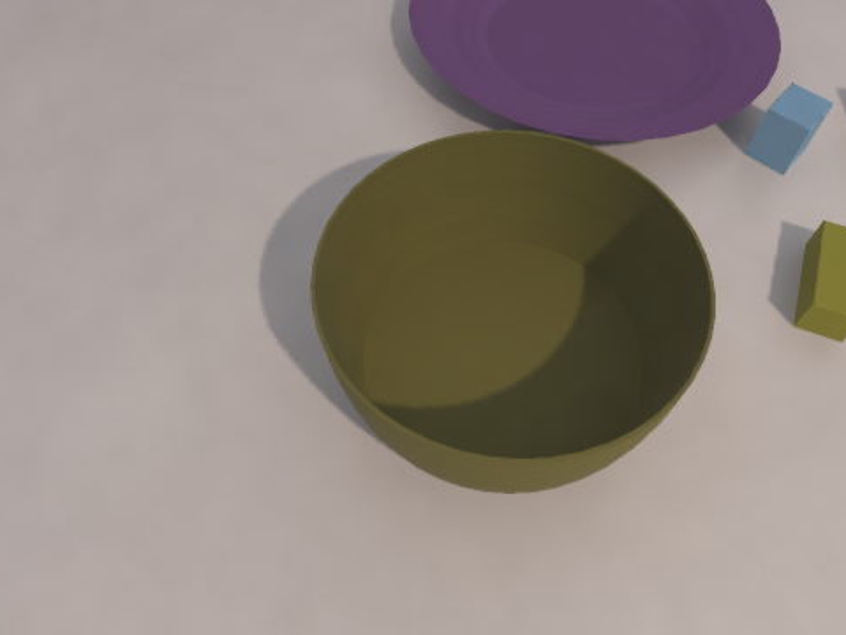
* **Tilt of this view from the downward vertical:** 32 deg
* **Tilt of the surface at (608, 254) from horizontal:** 75 deg
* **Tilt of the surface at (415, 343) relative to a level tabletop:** 0 deg
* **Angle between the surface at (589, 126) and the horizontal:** 24 deg
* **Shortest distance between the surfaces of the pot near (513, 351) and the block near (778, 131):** 0.120m
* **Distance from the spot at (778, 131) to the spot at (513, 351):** 0.190m
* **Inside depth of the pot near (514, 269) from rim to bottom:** 0.060m
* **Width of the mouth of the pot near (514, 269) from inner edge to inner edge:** 0.141m
